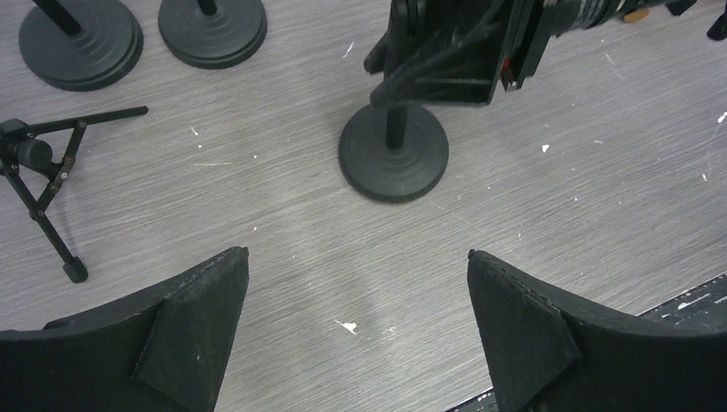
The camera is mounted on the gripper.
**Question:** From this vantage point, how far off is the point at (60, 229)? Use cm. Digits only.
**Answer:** 34

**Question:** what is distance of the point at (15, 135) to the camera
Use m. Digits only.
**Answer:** 0.27

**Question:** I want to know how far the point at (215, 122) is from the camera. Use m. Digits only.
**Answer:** 0.37

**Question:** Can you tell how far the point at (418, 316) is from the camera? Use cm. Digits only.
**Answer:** 35

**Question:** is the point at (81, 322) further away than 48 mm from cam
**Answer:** Yes

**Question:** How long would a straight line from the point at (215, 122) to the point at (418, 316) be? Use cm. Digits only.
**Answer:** 28

